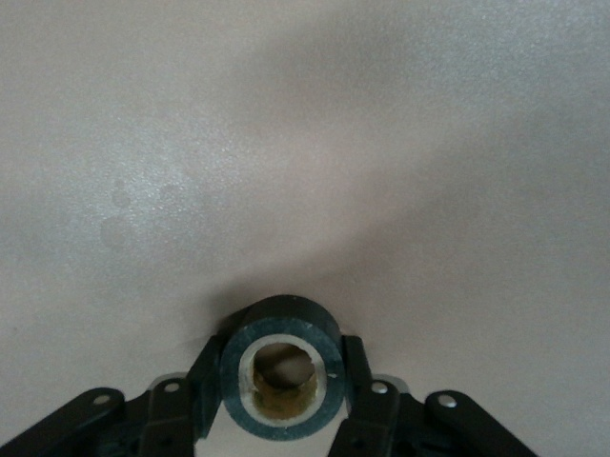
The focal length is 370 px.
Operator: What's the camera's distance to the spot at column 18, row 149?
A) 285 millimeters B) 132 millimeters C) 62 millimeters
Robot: B) 132 millimeters
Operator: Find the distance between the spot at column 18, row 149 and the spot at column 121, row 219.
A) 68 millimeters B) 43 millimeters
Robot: B) 43 millimeters
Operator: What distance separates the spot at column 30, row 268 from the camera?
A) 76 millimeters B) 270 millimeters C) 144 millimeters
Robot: C) 144 millimeters
